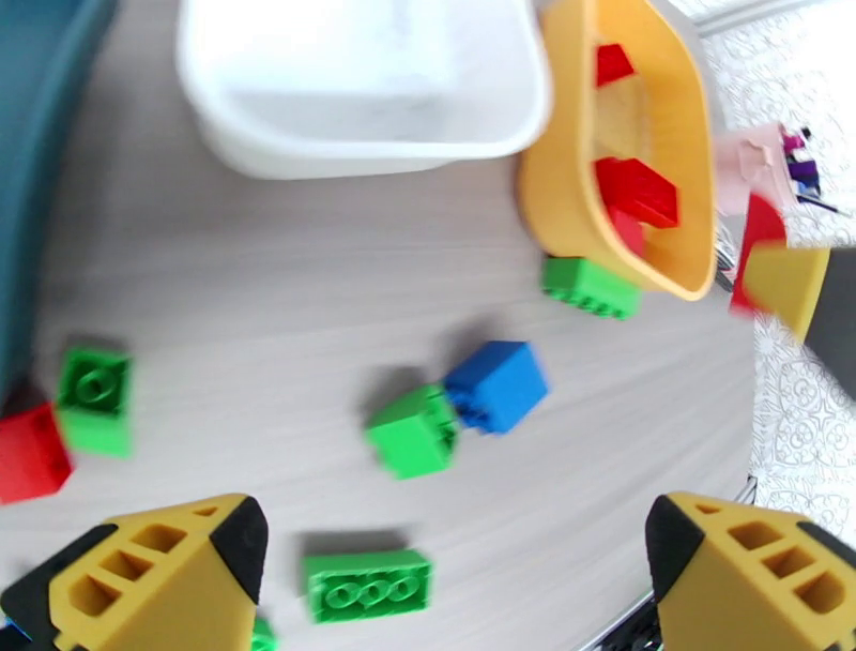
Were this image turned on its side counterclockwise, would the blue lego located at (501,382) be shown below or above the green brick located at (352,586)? above
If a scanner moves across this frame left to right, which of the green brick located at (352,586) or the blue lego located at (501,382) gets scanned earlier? the green brick
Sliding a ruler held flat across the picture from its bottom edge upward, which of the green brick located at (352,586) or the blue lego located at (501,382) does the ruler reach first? the green brick
